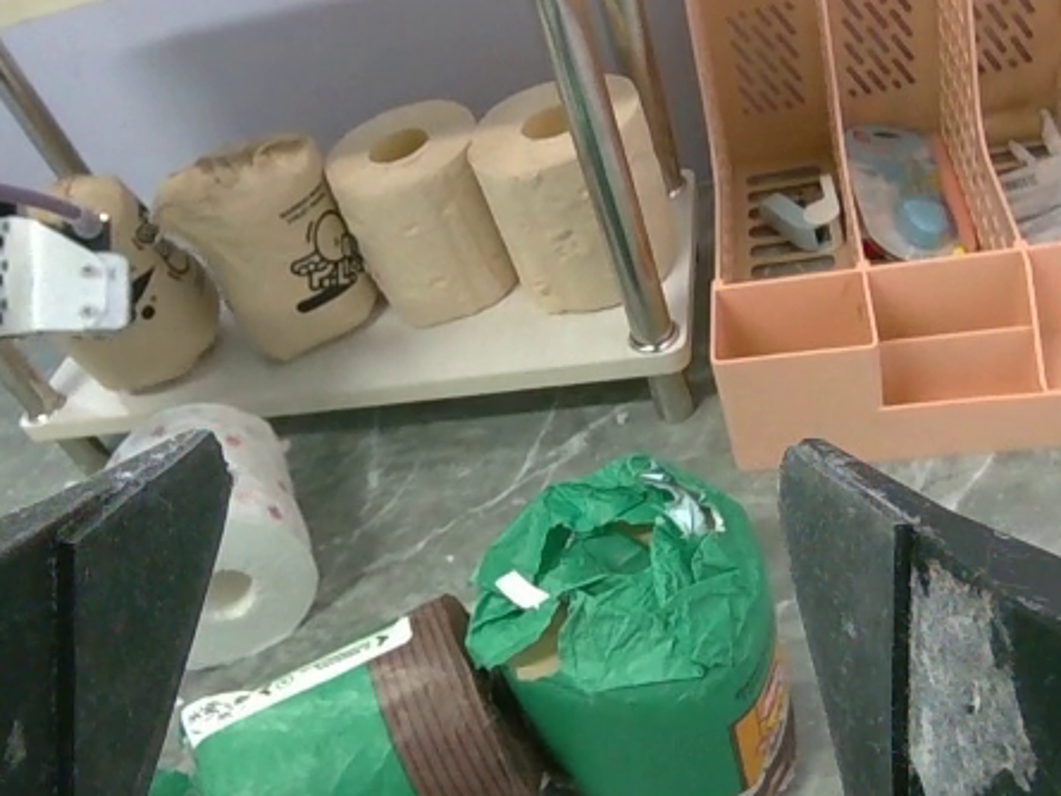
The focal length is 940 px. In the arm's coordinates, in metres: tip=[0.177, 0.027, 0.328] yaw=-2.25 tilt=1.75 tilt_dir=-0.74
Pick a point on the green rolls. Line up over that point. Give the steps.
Green rolls: at (664, 647)
Going straight down, the gripper lands: below the image
Offset right in the image ≈ -0.011 m
Offset up in the image ≈ 0.082 m
Image right, in the arm's axes = (cos(yaw), sin(yaw)) = (cos(-2.25), sin(-2.25)) = (-0.628, -0.778)
Image up, in the arm's axes = (-sin(yaw), cos(yaw)) = (0.778, -0.628)
Move = offset right * image right + offset up * image up = -0.011 * (-0.628, -0.778) + 0.082 * (0.778, -0.628) = (0.071, -0.043) m
Goal = tip + move = (0.177, 0.027) + (0.071, -0.043) = (0.248, -0.016) m
Distance to move = sqrt(0.071^2 + (-0.043)^2) = 0.083 m
Already lined up (within 0.02 m)? 0.083 >= 0.02, so no
